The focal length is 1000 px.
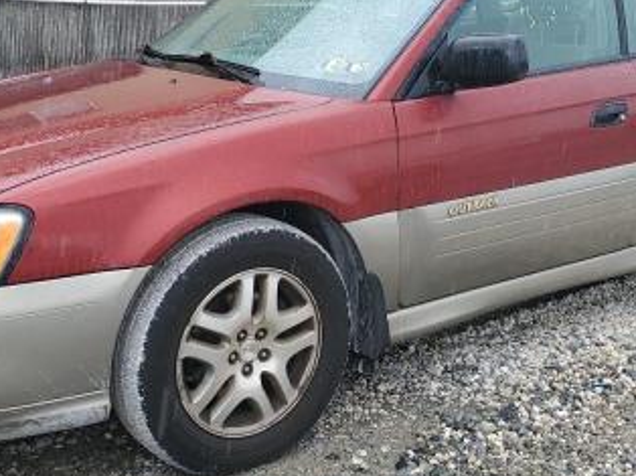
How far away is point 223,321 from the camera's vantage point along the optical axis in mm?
2829

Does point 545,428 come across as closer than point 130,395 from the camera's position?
No

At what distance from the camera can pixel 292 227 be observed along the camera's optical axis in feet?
9.69

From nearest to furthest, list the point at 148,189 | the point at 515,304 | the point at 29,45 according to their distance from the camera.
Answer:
the point at 148,189 < the point at 515,304 < the point at 29,45

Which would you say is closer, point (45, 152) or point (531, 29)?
point (45, 152)

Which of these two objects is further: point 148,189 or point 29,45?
point 29,45

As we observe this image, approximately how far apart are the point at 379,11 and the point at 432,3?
200 millimetres

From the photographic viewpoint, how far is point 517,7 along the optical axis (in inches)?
138

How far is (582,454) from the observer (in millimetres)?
3080

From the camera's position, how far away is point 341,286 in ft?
9.89

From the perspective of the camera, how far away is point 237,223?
286cm

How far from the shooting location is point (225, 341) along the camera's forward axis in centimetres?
285

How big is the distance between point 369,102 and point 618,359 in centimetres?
144

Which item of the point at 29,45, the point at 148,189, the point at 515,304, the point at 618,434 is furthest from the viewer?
the point at 29,45

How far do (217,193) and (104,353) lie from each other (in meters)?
0.53

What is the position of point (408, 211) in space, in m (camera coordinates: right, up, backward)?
(0.29, 0.09, -3.20)

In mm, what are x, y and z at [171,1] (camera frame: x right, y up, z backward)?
(-1066, 1722, -7230)

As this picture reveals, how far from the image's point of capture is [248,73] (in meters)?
3.39

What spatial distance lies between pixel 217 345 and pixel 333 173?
62 centimetres

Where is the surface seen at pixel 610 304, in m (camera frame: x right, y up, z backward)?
(1.25, -0.28, -4.29)

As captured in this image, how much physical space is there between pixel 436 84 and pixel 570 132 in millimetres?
607

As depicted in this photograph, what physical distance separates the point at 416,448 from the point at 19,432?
118cm

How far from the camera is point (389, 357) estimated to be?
3.77m
